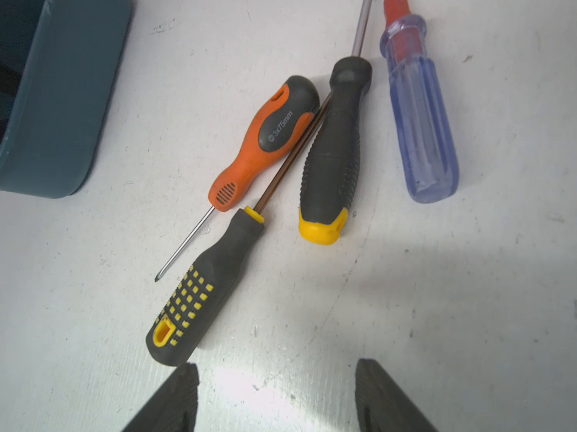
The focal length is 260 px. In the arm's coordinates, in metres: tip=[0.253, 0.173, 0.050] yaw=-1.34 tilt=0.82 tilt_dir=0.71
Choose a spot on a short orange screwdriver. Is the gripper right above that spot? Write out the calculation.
Short orange screwdriver: at (283, 117)
Where the gripper would land: (304, 348)
Gap right in the image ≈ 0.001 m
Gap up in the image ≈ 0.108 m
Image right, in the arm's axes = (cos(yaw), sin(yaw)) = (cos(-1.34), sin(-1.34)) = (0.229, -0.973)
Image up, in the arm's axes = (-sin(yaw), cos(yaw)) = (0.973, 0.229)
Move = gap right * image right + gap up * image up = 0.001 * (0.229, -0.973) + 0.108 * (0.973, 0.229) = (0.105, 0.024) m
New position = tip + move = (0.253, 0.173) + (0.105, 0.024) = (0.358, 0.197) m
Length of the move = sqrt(0.105^2 + 0.024^2) = 0.108 m
Lined up (within 0.02 m)? 0.108 >= 0.02, so no
